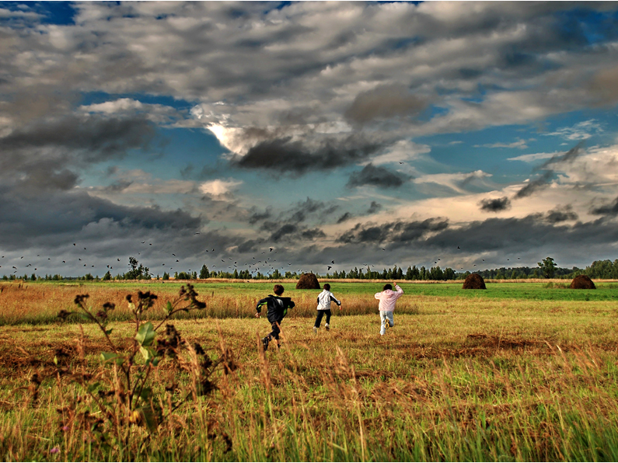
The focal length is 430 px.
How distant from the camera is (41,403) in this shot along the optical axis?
22.9 feet

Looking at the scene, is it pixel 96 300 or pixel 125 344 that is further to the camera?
pixel 96 300

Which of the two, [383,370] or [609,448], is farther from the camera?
[383,370]

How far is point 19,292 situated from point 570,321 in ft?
109

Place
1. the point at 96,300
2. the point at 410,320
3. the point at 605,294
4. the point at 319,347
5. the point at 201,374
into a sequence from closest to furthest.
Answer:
the point at 201,374, the point at 319,347, the point at 410,320, the point at 96,300, the point at 605,294

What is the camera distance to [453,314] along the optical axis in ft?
86.1

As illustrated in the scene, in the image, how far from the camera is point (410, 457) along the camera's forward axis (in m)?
4.82

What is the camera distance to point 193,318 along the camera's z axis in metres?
23.4

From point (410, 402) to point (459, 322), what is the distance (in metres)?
16.7

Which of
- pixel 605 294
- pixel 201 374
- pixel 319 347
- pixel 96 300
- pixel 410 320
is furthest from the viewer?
pixel 605 294

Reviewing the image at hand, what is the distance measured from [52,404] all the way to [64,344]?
833cm

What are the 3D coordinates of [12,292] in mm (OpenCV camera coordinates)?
(-19222, 3993, 28110)

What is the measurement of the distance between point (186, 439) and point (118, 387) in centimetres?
133

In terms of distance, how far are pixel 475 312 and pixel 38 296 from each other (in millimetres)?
27318

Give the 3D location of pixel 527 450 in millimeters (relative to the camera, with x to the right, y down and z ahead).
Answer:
(2544, 2562, 4988)

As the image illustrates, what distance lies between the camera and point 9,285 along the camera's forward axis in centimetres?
3466

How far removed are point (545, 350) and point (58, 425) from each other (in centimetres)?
1288

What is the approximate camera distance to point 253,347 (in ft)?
43.8

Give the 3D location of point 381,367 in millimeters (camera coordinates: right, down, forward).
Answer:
(1701, 3199, 10100)

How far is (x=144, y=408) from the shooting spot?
4.14 meters

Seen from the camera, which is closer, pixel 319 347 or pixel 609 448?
pixel 609 448

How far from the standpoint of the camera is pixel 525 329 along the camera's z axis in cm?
1873

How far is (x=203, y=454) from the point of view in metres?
4.56
